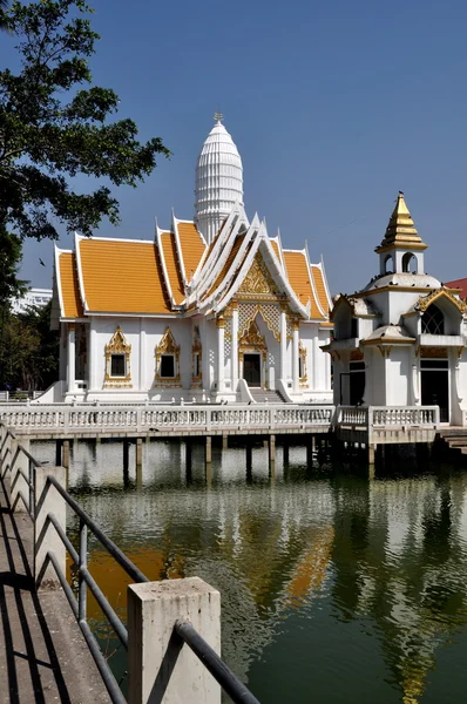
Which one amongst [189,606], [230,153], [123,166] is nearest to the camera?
[189,606]

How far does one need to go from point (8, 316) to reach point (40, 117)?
37085 mm

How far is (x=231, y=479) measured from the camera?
64.8 feet

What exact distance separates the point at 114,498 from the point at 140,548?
519 cm

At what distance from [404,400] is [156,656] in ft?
68.2

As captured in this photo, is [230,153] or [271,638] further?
[230,153]

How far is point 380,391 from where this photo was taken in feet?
73.9

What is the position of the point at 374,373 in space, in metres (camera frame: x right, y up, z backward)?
(4.89, -0.75, -23.00)

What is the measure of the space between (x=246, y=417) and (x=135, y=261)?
1531 centimetres

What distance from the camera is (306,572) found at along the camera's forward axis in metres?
10.6

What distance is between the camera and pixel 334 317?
25.2 metres

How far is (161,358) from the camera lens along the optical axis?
1266 inches

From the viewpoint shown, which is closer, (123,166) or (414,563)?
(414,563)

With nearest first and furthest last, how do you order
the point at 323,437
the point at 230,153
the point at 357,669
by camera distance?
the point at 357,669 < the point at 323,437 < the point at 230,153

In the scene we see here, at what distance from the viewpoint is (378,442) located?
66.8ft

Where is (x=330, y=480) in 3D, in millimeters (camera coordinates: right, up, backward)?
(2813, -3733, -19312)

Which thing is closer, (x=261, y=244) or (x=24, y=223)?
(x=24, y=223)

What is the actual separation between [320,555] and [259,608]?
2.84 meters

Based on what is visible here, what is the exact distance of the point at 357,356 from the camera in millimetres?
23969

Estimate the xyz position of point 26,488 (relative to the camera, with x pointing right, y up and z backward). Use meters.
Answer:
(-2.52, -1.67, -8.10)

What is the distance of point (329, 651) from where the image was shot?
759 cm

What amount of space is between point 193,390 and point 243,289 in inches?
212

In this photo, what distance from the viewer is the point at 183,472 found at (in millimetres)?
21078
